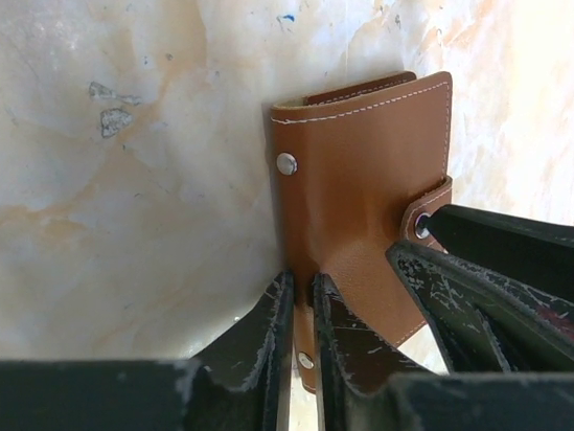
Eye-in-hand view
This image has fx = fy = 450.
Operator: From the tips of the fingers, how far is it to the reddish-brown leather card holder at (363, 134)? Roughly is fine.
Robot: 5 cm
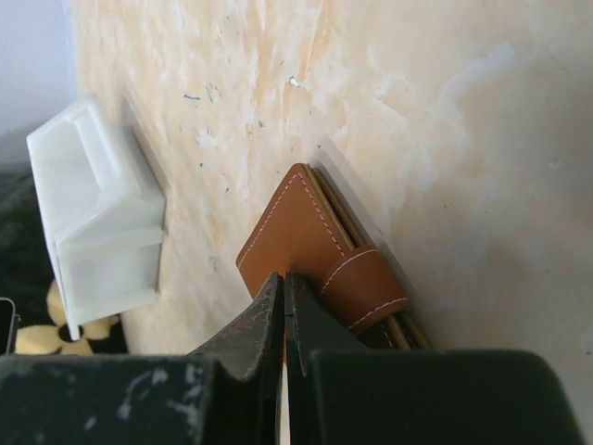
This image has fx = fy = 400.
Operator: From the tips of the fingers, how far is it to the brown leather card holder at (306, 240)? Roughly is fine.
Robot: 2 cm
